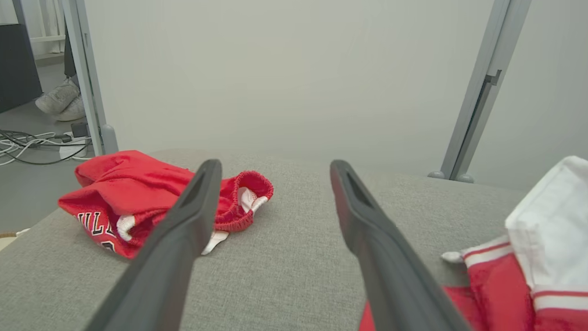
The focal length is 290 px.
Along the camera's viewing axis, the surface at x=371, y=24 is 61.1 cm out.
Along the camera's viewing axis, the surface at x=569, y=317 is 18.8 cm out.
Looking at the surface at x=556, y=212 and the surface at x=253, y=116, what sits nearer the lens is the surface at x=556, y=212.
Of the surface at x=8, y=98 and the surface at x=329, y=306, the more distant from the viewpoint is the surface at x=8, y=98.
